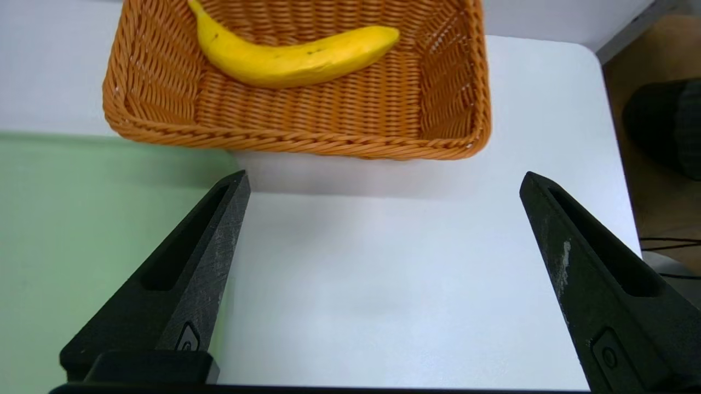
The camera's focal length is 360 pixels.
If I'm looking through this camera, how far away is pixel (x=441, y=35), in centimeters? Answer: 34.8 centimeters
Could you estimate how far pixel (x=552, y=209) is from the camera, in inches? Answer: 3.9 inches
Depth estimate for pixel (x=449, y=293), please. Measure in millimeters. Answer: 330 millimeters
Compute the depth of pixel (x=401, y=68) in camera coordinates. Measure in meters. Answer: 0.377 meters
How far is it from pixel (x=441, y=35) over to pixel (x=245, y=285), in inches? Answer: 11.9 inches
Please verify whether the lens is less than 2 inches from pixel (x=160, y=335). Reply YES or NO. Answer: NO
